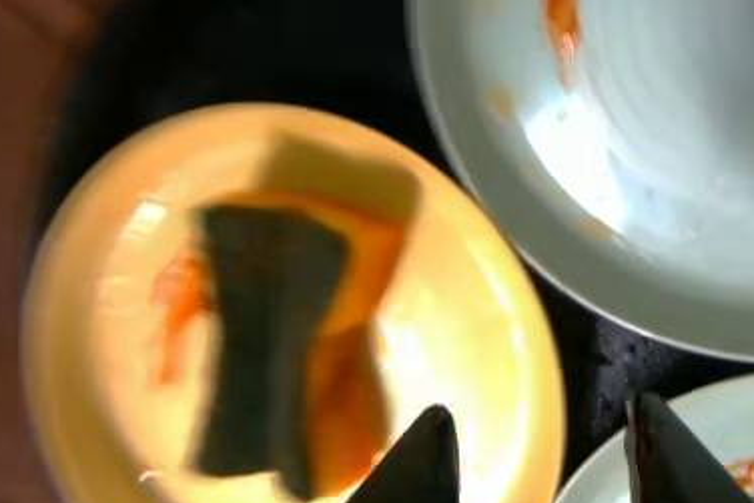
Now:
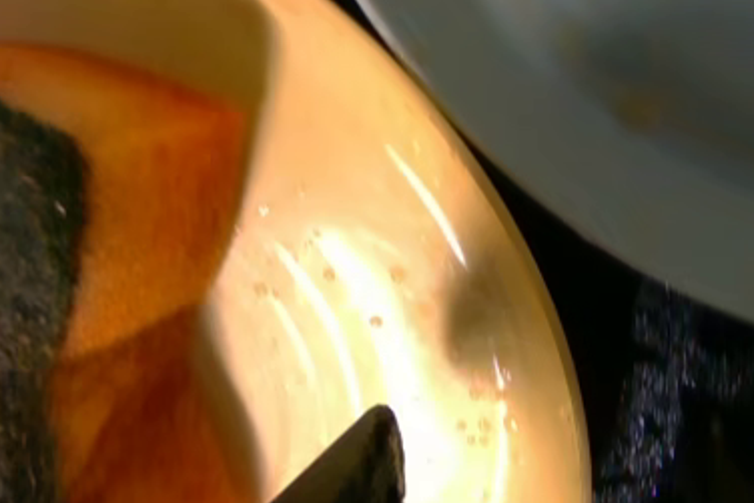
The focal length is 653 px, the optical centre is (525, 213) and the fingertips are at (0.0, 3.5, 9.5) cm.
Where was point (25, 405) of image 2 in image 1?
[301, 359]
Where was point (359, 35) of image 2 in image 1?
[459, 191]
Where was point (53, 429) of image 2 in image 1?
[307, 374]
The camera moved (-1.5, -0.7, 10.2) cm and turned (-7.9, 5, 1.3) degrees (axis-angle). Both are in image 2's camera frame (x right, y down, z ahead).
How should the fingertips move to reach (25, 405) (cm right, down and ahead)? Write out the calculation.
Same point in image 1: (301, 359)
Lens distortion: small
Corrected for the turn = (301, 359) rotated by (7.9, -5, -1.3) degrees = (243, 276)
Shift in x = 243 - 25 = 218 px
Pixels from centre = 243 - 525 = -282 px
Depth = (focal length × move right - pixels from centre × move ahead) / shift = (653 × (-1.5) - (-282) × 10.2) / 218 = (-979.5 - (-2876.4)) / 218 = 1896.9 / 218 = 8.7 cm
Right of the camera = (x - centre x) × depth / focal length = (25 - 525) × 8.7 / 653 = -6.7 cm
Down from the camera = (y - centre y) × depth / focal length = (405 - 213) × 8.7 / 653 = 2.6 cm
Offset = (right, down, depth) - fingertips = (-6.7, 2.6, 8.7) - (0.0, 3.5, 9.5) = (-6.7, -0.9, -0.8) cm
Between the fingers? no
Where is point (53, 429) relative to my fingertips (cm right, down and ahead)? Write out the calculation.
Same point in image 1: (307, 374)
Lens distortion: small
Corrected for the turn = (307, 374) rotated by (7.9, -5, -1.3) degrees = (251, 290)
Shift in x = 251 - 53 = 198 px
Pixels from centre = 251 - 525 = -274 px
Depth = (focal length × move right - pixels from centre × move ahead) / shift = (653 × (-1.5) - (-274) × 10.2) / 198 = (-979.5 - (-2794.8)) / 198 = 1815.3 / 198 = 9.2 cm
Right of the camera = (x - centre x) × depth / focal length = (53 - 525) × 9.2 / 653 = -6.6 cm
Down from the camera = (y - centre y) × depth / focal length = (429 - 213) × 9.2 / 653 = 3.0 cm
Offset = (right, down, depth) - fingertips = (-6.6, 3.0, 9.2) - (0.0, 3.5, 9.5) = (-6.6, -0.5, -0.3) cm
Between the fingers? no
